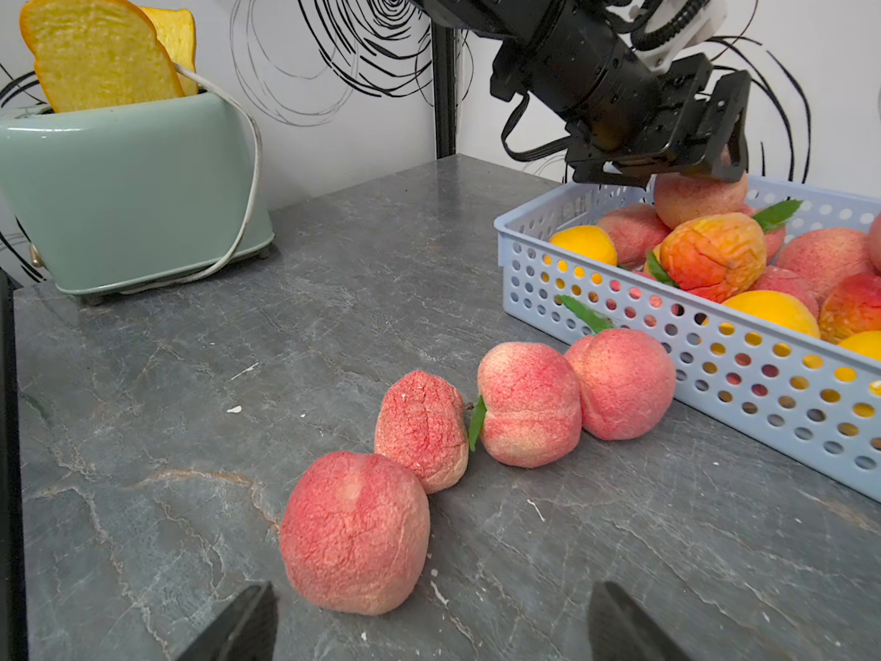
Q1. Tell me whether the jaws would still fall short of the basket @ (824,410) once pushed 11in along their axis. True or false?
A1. False

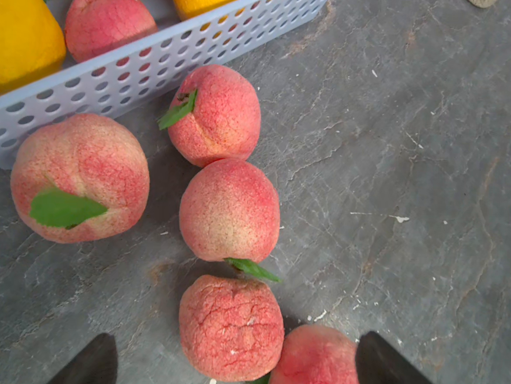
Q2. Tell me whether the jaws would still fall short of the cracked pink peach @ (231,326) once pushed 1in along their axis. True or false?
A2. True

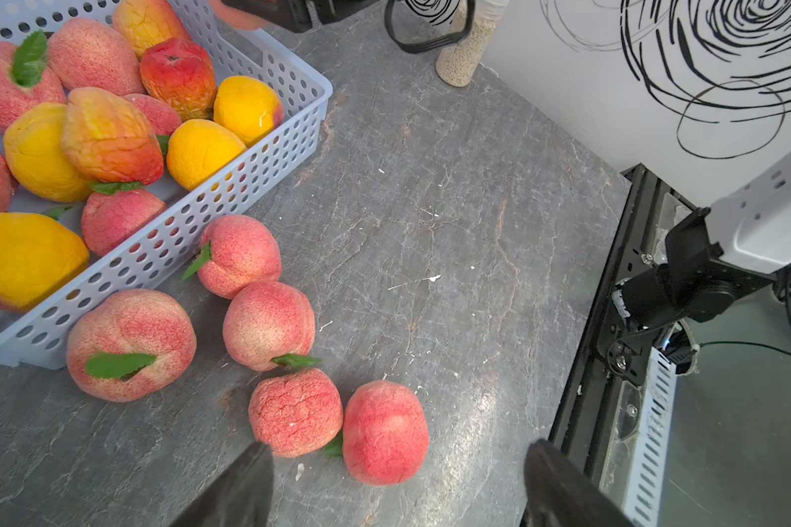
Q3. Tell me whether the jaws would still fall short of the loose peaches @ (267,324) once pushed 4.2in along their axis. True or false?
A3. True

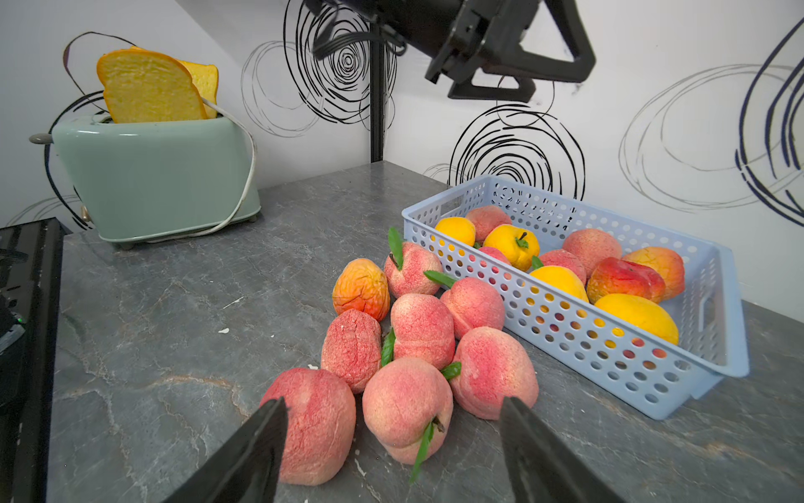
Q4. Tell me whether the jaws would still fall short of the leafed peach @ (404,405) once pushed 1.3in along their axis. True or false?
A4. True

